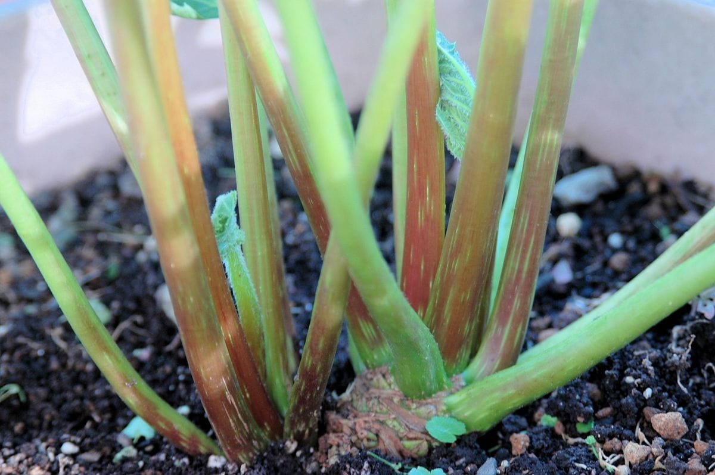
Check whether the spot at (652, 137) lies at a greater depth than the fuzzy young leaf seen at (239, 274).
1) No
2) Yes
2)
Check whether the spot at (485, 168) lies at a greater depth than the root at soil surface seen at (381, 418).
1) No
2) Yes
1)
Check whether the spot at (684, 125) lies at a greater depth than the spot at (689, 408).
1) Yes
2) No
1)
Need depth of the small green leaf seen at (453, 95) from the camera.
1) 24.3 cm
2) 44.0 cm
1)
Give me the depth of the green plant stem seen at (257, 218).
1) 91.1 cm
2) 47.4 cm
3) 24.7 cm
3)
